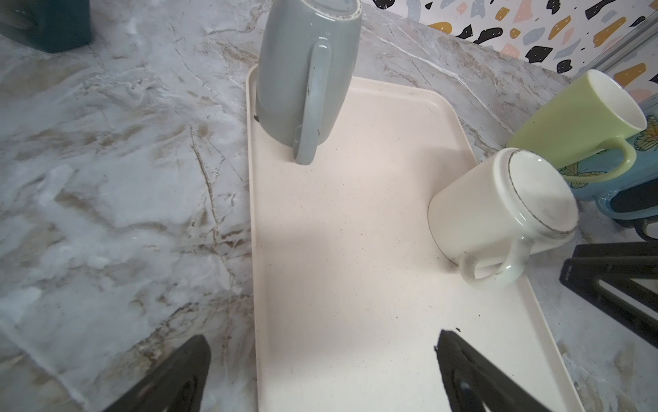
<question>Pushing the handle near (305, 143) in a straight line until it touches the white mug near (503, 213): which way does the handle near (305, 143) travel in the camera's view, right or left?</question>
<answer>Right</answer>
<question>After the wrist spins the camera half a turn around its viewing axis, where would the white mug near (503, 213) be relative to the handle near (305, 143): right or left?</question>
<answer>Left</answer>
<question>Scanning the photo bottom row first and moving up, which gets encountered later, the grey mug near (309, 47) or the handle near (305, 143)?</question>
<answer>The grey mug</answer>
